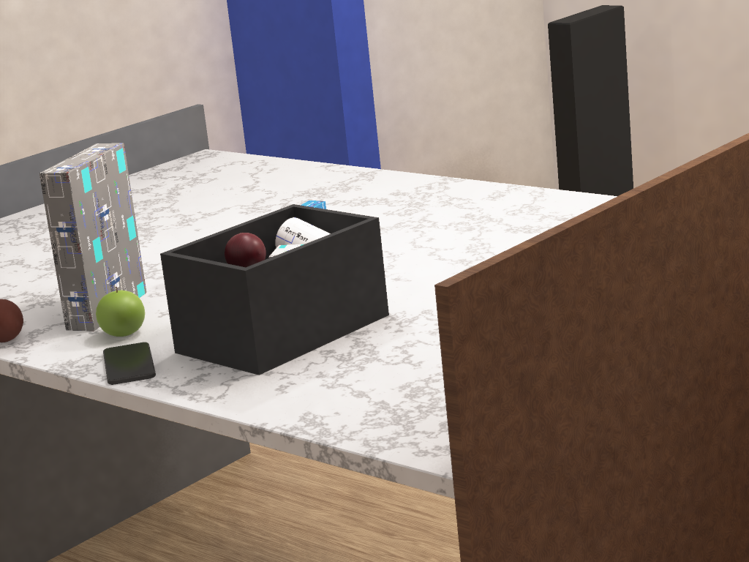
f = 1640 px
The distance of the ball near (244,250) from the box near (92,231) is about 0.3 metres.
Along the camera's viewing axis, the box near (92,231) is 2.8 metres out.
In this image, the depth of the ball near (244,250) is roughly 2.6 metres.
